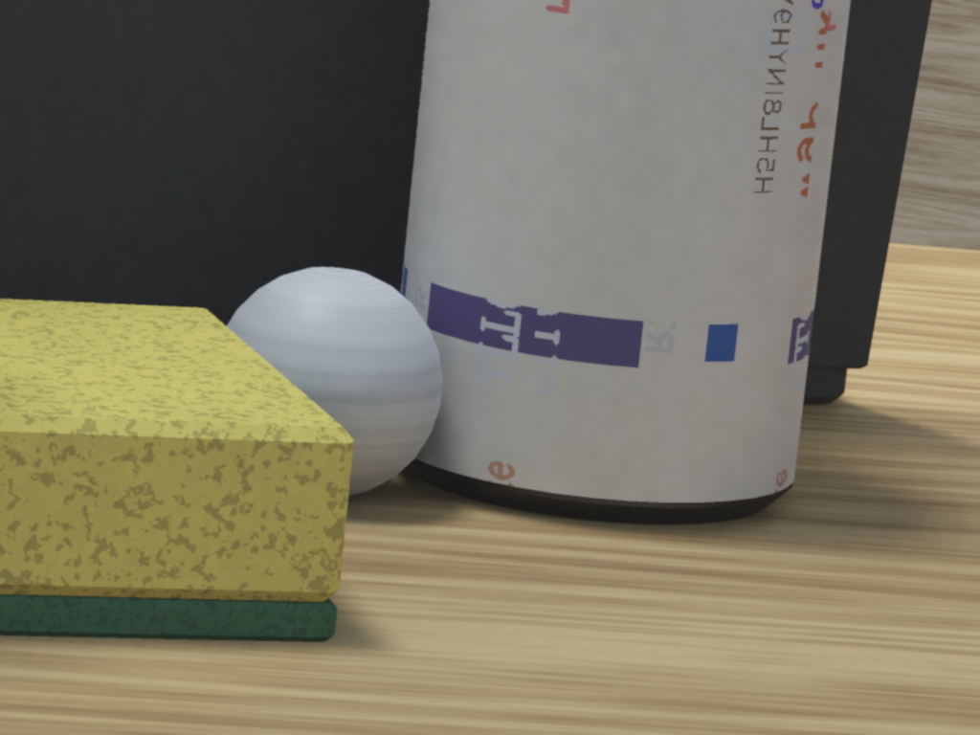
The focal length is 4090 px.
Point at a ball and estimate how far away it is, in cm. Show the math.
Pixel: (351, 361)
Opposite edges: (289, 274), (418, 452)
Size in pixels = √((418 − 289)² + (452 − 274)²) = 220 px
True size ≈ 3.8 cm
Depth = focal length × true size ÷ size in pixels = 4090 × 3.8 ÷ 220 = 70.6 cm
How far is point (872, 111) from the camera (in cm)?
81.9
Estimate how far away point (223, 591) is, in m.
0.61
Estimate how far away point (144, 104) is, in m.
0.74
